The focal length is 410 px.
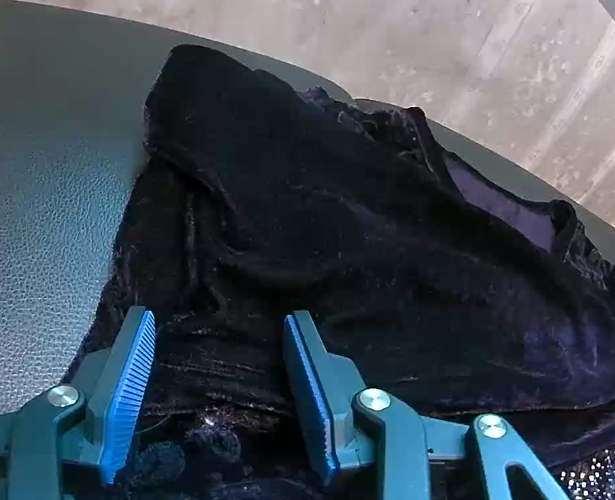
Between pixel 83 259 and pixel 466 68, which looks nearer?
pixel 83 259

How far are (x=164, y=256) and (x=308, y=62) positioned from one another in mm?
410

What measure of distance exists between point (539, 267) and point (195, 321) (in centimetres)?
19.1

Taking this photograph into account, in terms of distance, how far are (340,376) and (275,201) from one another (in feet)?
0.280

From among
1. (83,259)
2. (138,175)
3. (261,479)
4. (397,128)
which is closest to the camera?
(261,479)

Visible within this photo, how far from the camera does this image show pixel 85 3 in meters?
0.376

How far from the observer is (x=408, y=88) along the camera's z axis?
501 millimetres

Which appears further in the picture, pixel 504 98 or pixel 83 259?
pixel 504 98

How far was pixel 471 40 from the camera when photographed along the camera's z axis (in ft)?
1.462

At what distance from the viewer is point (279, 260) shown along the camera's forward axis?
147 mm

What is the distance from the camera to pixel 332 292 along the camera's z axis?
0.150m

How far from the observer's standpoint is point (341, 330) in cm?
14.5

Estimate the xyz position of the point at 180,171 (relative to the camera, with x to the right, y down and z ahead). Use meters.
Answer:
(-0.050, -0.031, 0.156)

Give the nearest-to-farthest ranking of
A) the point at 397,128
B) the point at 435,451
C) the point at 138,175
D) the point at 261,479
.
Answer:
1. the point at 435,451
2. the point at 261,479
3. the point at 138,175
4. the point at 397,128

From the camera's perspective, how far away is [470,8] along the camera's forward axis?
41.4 centimetres

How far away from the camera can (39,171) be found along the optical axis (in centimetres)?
14.5

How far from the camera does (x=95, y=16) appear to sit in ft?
0.801

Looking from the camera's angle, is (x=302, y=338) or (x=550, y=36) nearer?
(x=302, y=338)

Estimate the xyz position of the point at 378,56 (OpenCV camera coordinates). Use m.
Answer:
(0.098, -0.236, 0.466)

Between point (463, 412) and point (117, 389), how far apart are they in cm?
13.0

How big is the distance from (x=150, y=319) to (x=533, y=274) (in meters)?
0.203

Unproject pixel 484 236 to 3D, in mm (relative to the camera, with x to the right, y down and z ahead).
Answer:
(94, -5, 202)

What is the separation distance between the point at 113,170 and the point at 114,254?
0.050 metres
